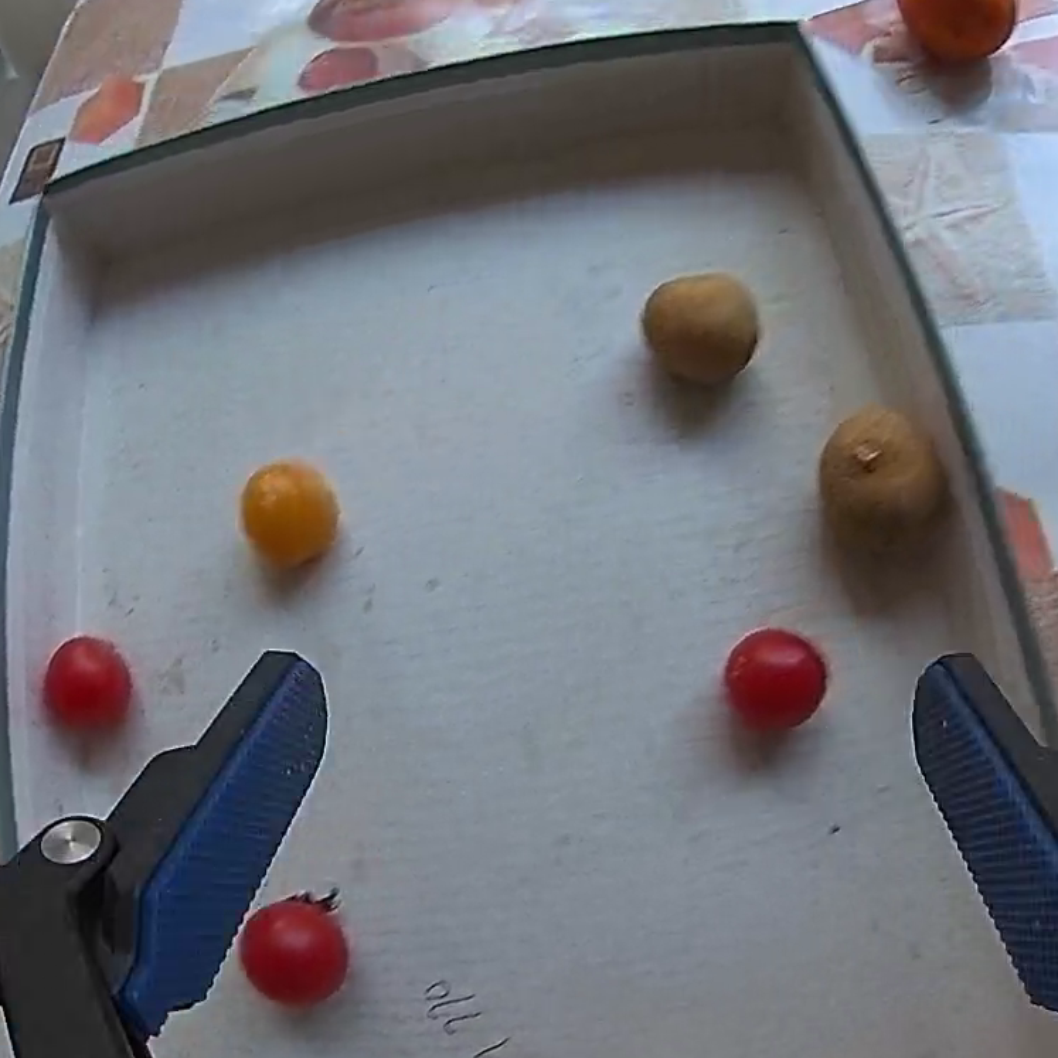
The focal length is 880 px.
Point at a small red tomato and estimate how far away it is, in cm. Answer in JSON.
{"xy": [778, 676], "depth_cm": 15.8}
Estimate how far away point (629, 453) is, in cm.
19.3
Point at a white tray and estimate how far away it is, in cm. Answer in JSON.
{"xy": [738, 958], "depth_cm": 15.2}
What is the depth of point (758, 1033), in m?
0.14
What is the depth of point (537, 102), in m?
0.21
